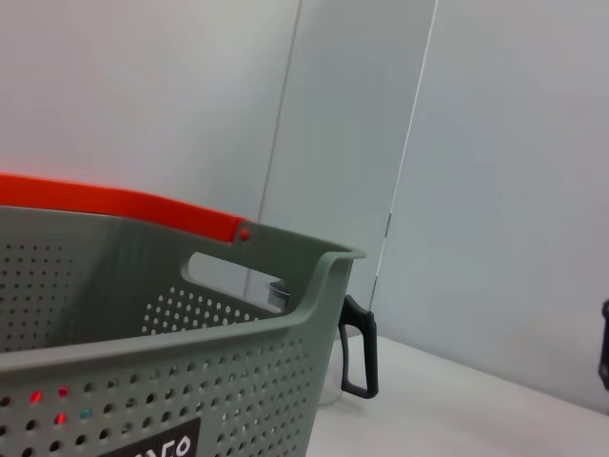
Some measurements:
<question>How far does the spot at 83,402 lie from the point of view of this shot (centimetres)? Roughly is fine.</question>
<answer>22 cm</answer>
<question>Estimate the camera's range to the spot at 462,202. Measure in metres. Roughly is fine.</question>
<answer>0.94 m</answer>
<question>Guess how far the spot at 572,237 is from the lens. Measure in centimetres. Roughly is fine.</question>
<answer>85 cm</answer>
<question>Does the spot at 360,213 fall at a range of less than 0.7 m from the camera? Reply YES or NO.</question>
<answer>NO</answer>
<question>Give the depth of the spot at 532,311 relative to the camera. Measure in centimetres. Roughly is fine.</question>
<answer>88 cm</answer>
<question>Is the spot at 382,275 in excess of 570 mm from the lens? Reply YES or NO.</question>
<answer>YES</answer>
